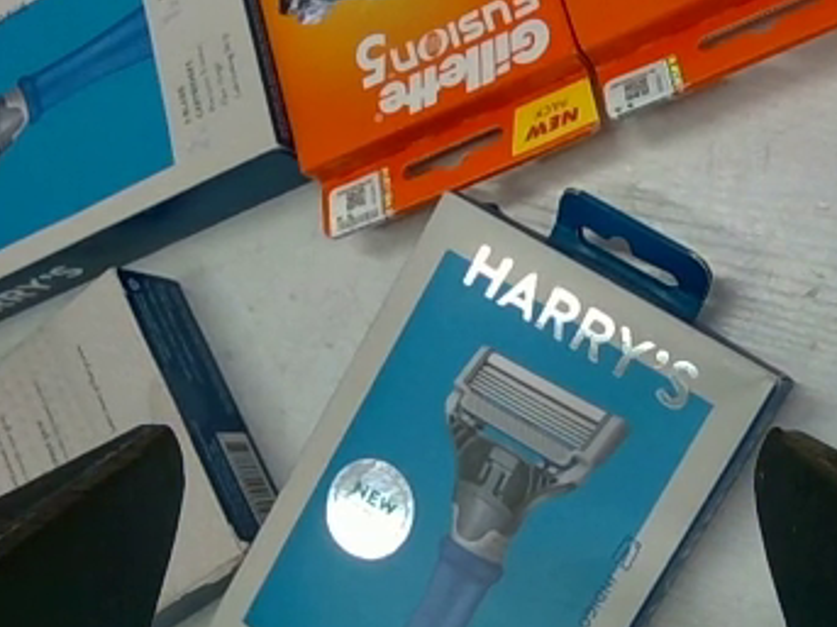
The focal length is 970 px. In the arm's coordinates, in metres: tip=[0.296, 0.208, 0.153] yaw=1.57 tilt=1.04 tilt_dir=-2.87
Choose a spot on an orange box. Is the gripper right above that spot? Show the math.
Orange box: at (433, 71)
Where the gripper would land: (635, 431)
Offset right in the image ≈ -0.066 m
Offset up in the image ≈ 0.112 m
Image right, in the arm's axes = (cos(yaw), sin(yaw)) = (cos(1.57), sin(1.57)) = (0.001, 1.000)
Image up, in the arm's axes = (-sin(yaw), cos(yaw)) = (-1.000, 0.001)
Move = offset right * image right + offset up * image up = -0.066 * (0.001, 1.000) + 0.112 * (-1.000, 0.001) = (-0.112, -0.066) m
New position = tip + move = (0.296, 0.208) + (-0.112, -0.066) = (0.184, 0.142) m
Length of the move = sqrt((-0.112)^2 + (-0.066)^2) = 0.130 m
Lined up (within 0.02 m)? 0.130 >= 0.02, so no
